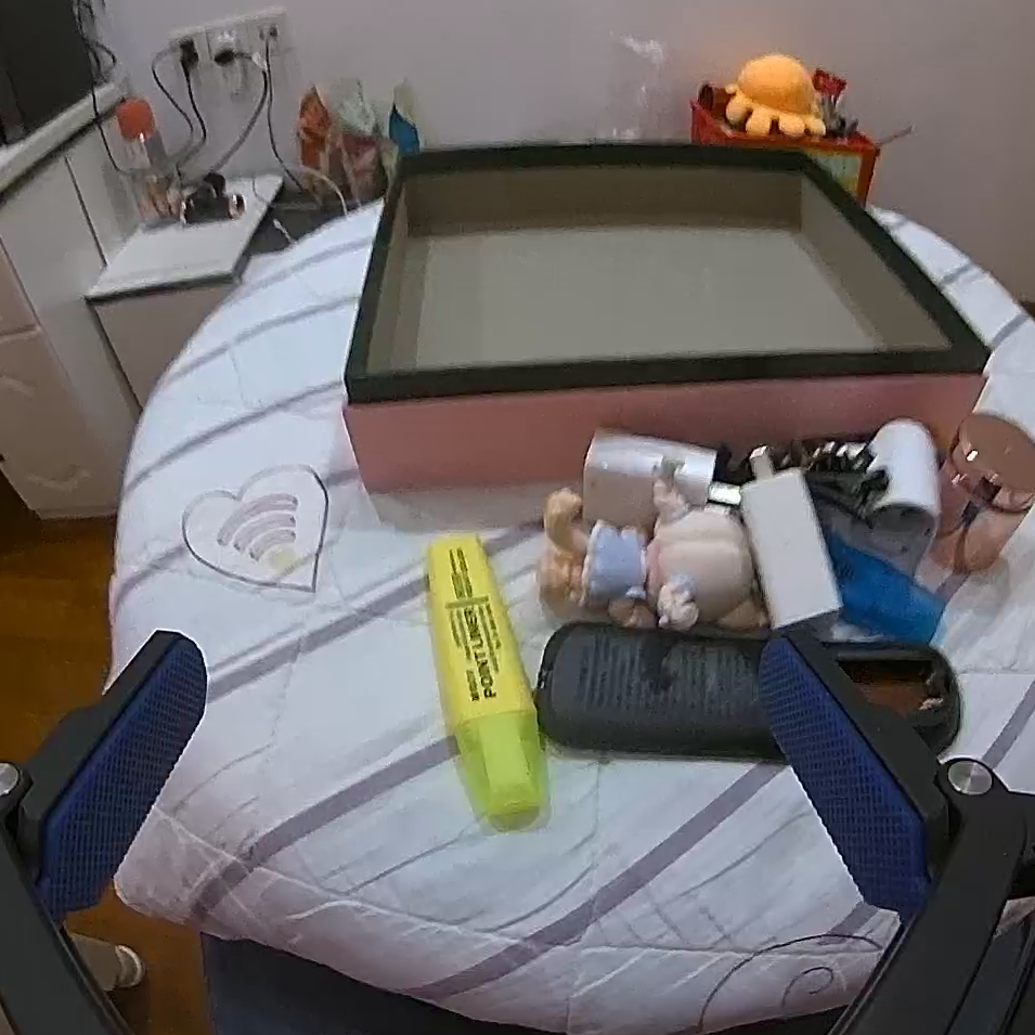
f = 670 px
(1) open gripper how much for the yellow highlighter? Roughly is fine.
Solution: Just about 3 cm.
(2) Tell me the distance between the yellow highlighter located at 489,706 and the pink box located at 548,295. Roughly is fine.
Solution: Just about 25 cm.
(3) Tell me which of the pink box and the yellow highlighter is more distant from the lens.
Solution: It would be the pink box.
